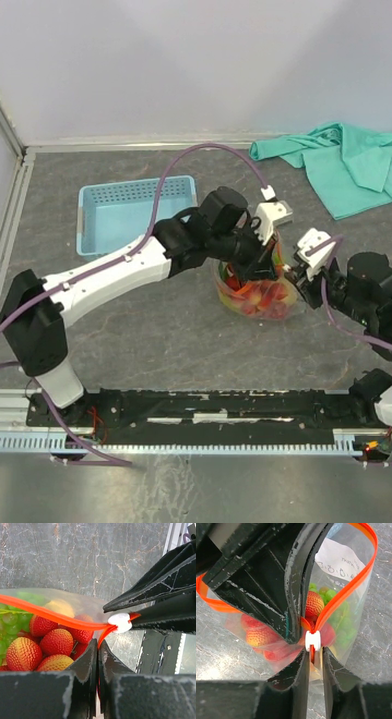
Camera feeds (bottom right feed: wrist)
How far would my fingertips travel in a straight line to get to the white slider at pixel (313, 641)? Tell me briefly.
Answer: Roughly 1.3 centimetres.
